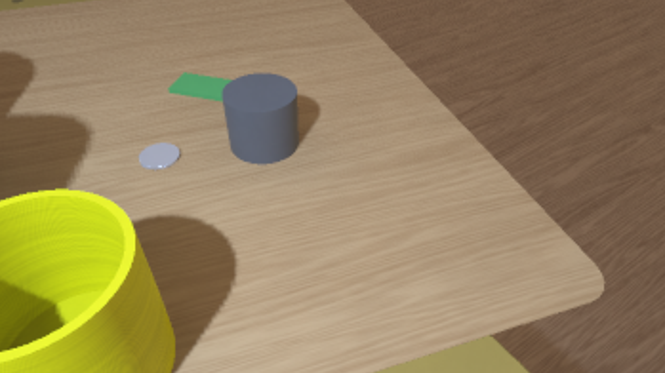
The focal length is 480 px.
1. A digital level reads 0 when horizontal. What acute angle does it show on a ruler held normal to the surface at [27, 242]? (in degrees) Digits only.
0
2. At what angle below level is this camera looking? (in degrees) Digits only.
42
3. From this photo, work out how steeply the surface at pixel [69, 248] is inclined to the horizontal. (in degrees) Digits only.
90
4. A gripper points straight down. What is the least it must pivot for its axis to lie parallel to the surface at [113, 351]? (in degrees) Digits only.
0
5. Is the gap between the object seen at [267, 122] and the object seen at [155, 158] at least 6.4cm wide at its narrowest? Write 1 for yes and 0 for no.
0
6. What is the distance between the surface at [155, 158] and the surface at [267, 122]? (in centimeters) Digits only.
7.6
